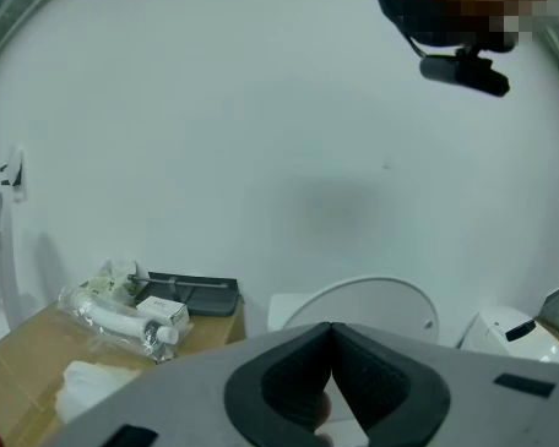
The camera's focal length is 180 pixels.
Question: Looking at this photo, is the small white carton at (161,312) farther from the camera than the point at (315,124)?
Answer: No.

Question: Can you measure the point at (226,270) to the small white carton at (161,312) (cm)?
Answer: 19.4 cm.

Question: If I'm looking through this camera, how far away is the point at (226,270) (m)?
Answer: 0.503 m.

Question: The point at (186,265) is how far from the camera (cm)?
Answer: 50.8 cm.

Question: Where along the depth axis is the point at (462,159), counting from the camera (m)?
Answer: 0.410 m.

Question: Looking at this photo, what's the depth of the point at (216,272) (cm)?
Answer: 50.6 cm.

